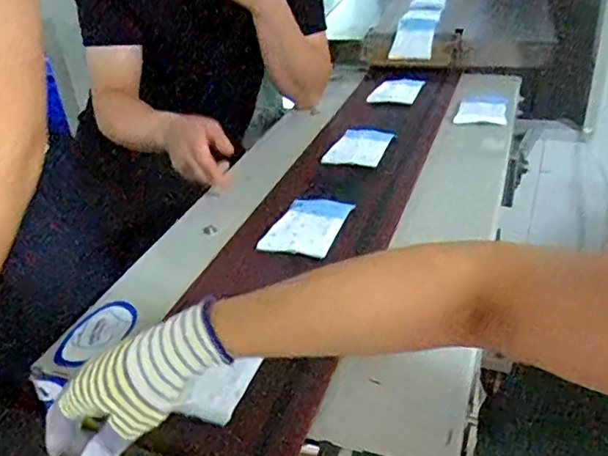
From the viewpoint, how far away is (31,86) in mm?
526

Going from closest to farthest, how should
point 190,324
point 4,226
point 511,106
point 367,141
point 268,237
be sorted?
point 190,324, point 4,226, point 268,237, point 367,141, point 511,106

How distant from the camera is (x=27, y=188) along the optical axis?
544 mm

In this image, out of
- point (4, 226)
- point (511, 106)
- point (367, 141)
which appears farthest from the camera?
point (511, 106)

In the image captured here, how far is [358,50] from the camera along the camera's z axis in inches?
47.47

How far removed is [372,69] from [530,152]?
1.238 feet

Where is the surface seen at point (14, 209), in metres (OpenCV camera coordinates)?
(-0.266, -0.017, 0.534)

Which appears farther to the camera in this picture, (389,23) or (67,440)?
(389,23)

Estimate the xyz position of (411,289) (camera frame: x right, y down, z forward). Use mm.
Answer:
(70, 40, 379)

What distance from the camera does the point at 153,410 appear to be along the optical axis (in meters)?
0.405

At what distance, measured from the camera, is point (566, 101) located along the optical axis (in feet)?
4.054

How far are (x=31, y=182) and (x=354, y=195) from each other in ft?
1.709

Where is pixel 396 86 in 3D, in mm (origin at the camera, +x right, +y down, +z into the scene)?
(172, -264, 1086)

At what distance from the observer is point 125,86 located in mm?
963

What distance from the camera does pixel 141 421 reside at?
406 mm

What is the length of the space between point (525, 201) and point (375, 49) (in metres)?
0.481

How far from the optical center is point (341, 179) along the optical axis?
3.047ft

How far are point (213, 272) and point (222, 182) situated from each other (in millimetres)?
139

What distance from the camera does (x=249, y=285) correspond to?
71.3cm

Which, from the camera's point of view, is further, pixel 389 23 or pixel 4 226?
pixel 389 23

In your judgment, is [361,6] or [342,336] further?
[361,6]

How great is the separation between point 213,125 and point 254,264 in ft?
0.734

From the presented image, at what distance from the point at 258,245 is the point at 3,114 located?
0.318m
